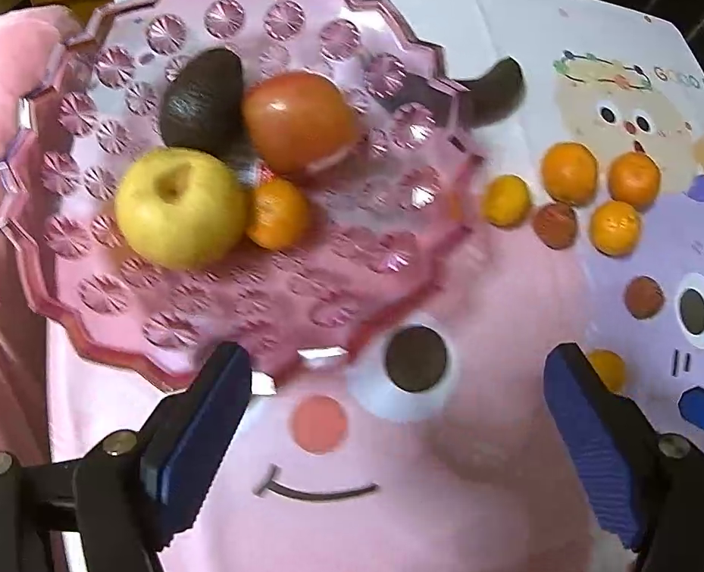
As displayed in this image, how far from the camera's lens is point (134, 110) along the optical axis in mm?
277

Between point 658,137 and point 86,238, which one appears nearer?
point 86,238

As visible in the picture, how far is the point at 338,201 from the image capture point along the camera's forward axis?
0.29 metres

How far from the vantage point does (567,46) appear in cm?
38.3

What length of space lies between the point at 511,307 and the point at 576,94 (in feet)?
0.73

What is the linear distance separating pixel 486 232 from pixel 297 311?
0.485ft

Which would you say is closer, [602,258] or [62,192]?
[62,192]

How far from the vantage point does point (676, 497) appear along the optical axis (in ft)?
0.20

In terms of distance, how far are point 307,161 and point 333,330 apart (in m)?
0.10

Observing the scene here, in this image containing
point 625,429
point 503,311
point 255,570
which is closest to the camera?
point 625,429

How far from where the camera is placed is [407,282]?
22.5 centimetres

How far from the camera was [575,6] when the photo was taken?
40.8 centimetres

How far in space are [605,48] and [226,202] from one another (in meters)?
0.42

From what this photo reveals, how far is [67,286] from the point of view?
0.690 feet

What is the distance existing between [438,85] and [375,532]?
0.27 meters

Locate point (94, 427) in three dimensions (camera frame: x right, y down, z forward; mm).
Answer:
(-156, 89, 243)

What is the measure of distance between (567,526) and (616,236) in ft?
0.68

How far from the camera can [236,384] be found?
11.2 centimetres

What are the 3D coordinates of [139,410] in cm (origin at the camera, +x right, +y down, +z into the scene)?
(-12.6, 7.6, 25.1)

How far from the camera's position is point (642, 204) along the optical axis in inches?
12.37

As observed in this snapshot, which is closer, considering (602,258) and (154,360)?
(154,360)

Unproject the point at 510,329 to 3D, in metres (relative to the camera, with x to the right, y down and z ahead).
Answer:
(0.103, 0.030, 0.293)

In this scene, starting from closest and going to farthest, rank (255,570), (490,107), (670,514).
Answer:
(670,514), (255,570), (490,107)
